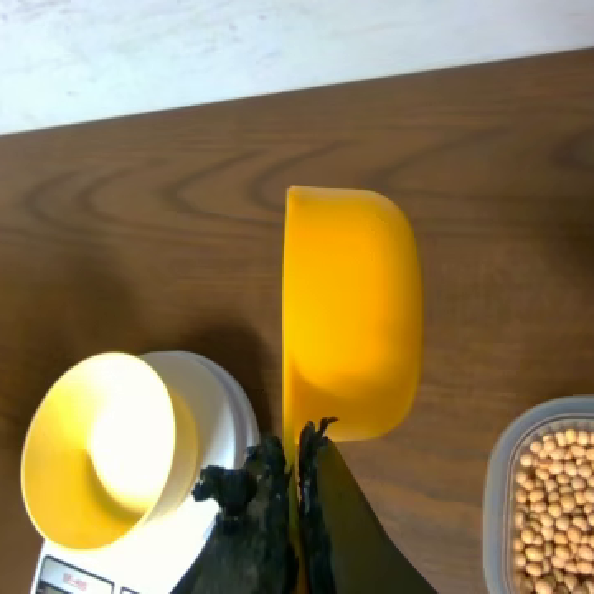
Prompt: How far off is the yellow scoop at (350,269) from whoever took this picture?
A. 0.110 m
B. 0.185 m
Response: A. 0.110 m

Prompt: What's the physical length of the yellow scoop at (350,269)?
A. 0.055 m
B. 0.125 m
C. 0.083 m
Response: A. 0.055 m

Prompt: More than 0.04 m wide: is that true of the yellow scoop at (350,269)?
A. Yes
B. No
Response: B. No

